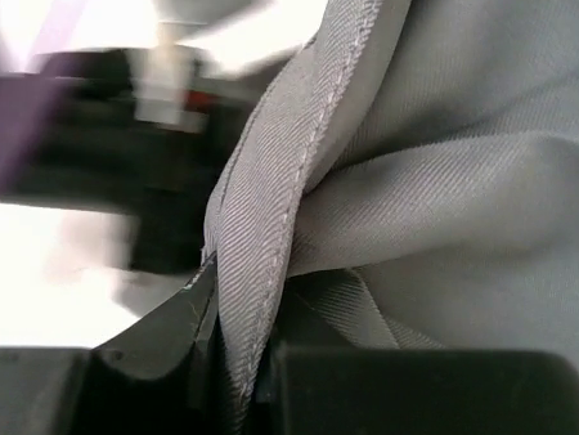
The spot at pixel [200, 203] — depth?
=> Roughly 246 millimeters
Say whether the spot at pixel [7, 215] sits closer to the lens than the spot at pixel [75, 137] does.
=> Nope
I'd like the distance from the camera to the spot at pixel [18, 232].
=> Roughly 383 millimeters
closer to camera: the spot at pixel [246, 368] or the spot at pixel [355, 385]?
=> The spot at pixel [355, 385]
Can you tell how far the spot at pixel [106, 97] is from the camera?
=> Roughly 216 millimeters
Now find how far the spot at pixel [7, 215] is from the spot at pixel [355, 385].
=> Roughly 423 millimeters
